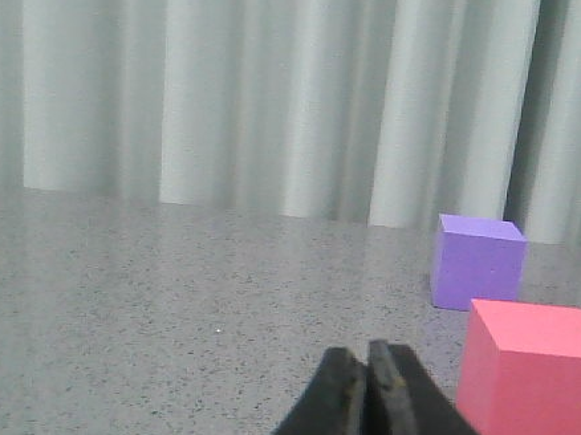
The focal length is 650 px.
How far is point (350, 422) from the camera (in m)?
0.09
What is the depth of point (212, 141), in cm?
72.3
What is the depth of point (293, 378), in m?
0.36
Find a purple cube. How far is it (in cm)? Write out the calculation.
Location: (478, 261)
Edges: (434, 259), (521, 270)
Apparent span = sqrt((521 - 434)^2 + (270 - 259)^2) = 88 px
Real span: about 6.4 cm
Depth = focal length * real span / apparent span = 650 * 6.4 / 88 = 47.3 cm
